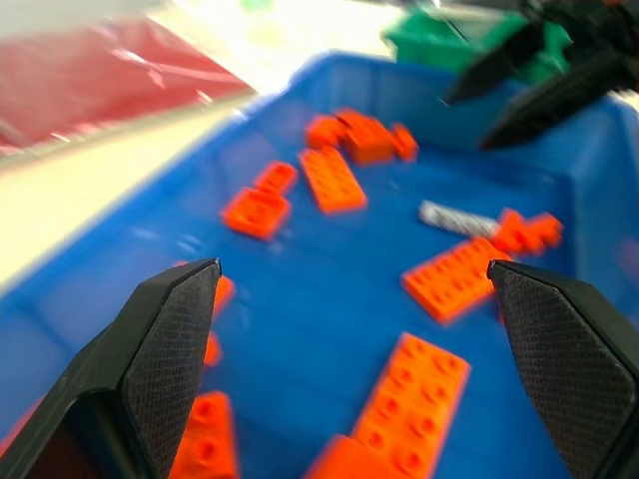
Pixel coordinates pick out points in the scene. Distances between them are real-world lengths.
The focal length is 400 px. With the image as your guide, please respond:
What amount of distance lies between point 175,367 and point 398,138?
276mm

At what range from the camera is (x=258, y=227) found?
0.775ft

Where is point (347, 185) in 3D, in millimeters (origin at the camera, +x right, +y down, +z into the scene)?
(20, -39, 270)

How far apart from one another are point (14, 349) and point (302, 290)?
0.420 feet

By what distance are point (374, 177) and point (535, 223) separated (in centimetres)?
11.3

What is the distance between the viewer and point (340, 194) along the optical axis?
264 mm

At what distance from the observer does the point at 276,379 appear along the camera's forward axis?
0.593 feet

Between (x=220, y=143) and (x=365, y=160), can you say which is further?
(x=365, y=160)

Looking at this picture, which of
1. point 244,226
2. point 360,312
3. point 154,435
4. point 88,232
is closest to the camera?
point 154,435

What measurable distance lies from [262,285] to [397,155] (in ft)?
0.533

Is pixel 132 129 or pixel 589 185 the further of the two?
pixel 132 129

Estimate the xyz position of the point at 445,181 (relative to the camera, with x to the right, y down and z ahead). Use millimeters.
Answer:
(95, -45, 292)

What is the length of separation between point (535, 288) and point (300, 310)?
142 mm

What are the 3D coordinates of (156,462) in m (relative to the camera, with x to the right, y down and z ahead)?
(-0.027, 0.037, 0.064)

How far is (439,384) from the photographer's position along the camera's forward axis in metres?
0.165

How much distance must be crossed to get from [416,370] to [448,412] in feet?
0.070

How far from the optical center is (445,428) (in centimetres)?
16.6

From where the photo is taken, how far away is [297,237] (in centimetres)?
24.7

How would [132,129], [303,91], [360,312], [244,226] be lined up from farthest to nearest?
[132,129], [303,91], [244,226], [360,312]

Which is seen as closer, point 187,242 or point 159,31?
point 187,242

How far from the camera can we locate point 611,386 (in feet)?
0.192

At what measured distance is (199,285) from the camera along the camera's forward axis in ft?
0.287

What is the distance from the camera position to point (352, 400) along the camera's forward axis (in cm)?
17.5
